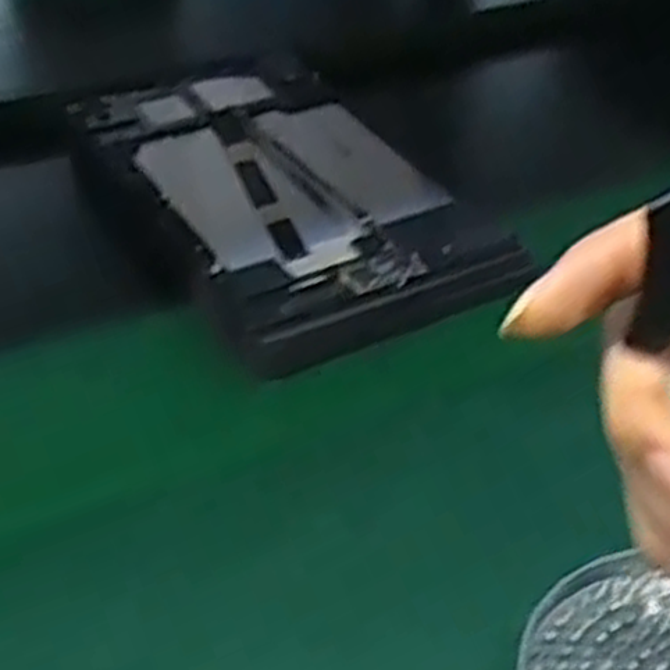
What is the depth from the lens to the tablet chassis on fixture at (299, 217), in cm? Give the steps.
Opposite edges: (69, 104), (533, 270)
True size across the line of sight: about 25.8 cm
Size in the image = sqrt((533 - 69)^2 + (270 - 104)^2) = 493 px
Focal length: about 1090 px
Depth = focal length * true size / size in the image = 1090 * 25.8 / 493 = 57.0 cm
